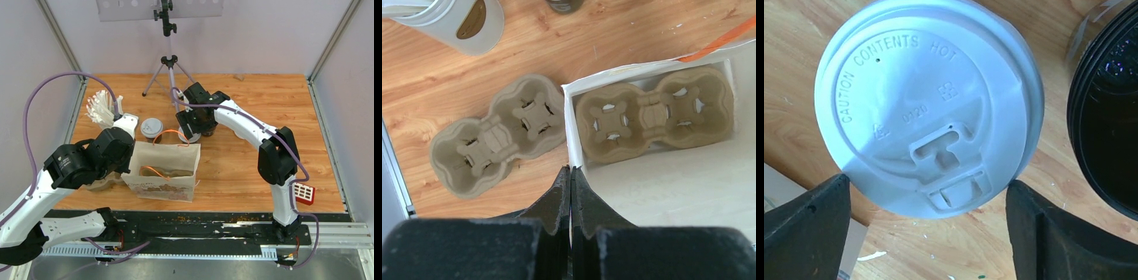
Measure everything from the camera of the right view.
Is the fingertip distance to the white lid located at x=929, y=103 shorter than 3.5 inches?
yep
